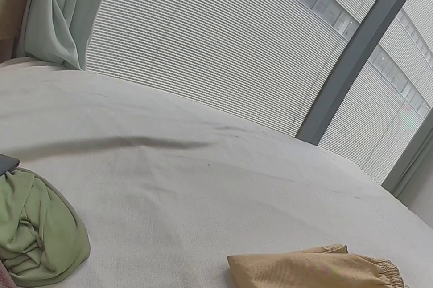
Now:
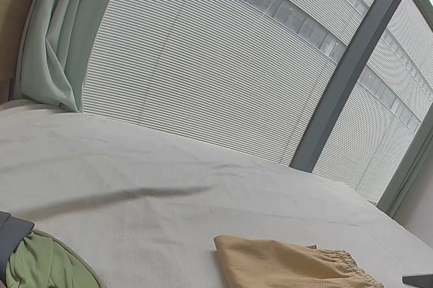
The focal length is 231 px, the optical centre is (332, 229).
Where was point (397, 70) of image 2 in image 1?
[410, 54]
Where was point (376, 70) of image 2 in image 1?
[389, 52]
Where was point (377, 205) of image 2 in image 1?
[382, 184]
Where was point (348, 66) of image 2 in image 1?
[359, 45]
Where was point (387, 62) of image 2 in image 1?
[401, 44]
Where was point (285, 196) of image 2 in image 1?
[288, 164]
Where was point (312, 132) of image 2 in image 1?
[320, 107]
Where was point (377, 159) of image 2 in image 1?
[383, 141]
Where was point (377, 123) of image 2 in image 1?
[387, 104]
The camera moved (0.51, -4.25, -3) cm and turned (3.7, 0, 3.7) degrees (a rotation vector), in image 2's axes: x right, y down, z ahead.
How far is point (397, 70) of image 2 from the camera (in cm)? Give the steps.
Same point in image 1: (410, 54)
Lens distortion: too large to triangulate
Depth by eye: about 148.2 cm
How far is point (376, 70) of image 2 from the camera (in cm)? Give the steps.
Same point in image 1: (389, 52)
Lens distortion: too large to triangulate
Depth by eye: about 138.5 cm
